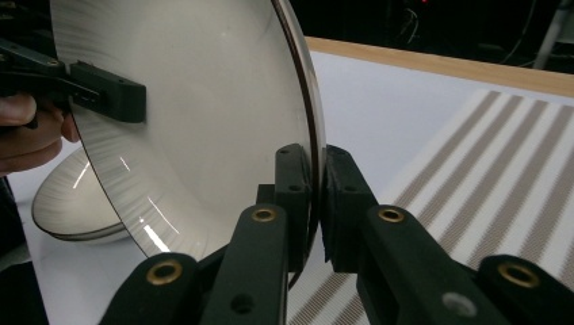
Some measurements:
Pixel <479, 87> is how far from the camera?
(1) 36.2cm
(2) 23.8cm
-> 1
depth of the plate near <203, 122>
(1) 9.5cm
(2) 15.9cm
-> 2
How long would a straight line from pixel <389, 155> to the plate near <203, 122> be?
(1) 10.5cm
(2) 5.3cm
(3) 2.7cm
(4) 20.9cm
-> 4
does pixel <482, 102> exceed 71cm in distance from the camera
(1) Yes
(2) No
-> 2
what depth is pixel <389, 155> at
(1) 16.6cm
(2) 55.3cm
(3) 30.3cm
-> 3
